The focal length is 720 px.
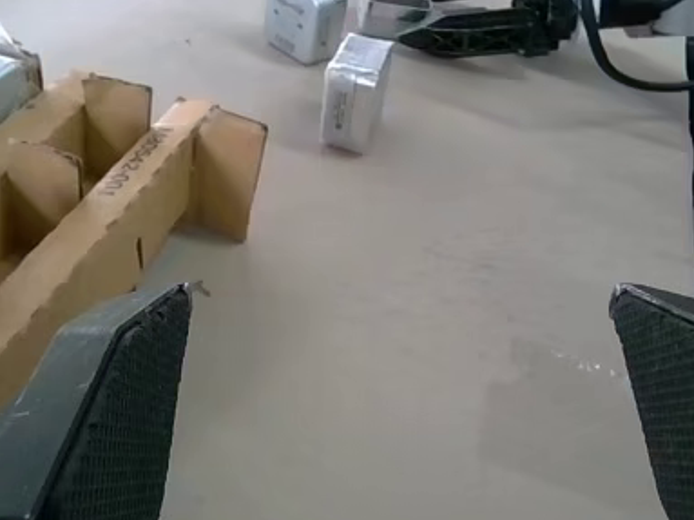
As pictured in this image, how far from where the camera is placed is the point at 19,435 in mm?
64

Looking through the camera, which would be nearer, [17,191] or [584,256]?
[17,191]

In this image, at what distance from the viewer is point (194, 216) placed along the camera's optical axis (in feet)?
0.87

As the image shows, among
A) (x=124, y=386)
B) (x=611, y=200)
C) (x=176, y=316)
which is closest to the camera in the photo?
(x=124, y=386)

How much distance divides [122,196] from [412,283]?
0.356 ft

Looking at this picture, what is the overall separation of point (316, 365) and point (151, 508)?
14.7cm

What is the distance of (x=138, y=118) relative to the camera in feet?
0.82

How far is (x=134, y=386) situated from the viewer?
79 mm

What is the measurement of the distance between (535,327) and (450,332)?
0.03m

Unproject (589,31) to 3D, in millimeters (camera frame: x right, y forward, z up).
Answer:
(131, 383, 123)

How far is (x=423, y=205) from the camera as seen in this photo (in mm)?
301

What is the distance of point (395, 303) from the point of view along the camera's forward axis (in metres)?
0.26

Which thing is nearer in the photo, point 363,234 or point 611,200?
point 363,234

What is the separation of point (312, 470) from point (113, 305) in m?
0.12

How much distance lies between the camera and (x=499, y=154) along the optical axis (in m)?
0.34

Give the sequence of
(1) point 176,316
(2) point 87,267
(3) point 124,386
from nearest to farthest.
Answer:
(3) point 124,386
(1) point 176,316
(2) point 87,267

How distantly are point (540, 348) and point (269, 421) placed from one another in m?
0.10

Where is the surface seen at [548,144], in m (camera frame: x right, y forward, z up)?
(0.100, 0.353, 0.057)

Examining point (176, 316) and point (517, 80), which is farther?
point (517, 80)

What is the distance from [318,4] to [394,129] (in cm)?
7.4

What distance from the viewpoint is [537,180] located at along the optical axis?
1.075ft

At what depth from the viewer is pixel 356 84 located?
297 mm

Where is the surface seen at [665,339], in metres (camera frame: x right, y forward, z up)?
(0.036, 0.081, -0.009)
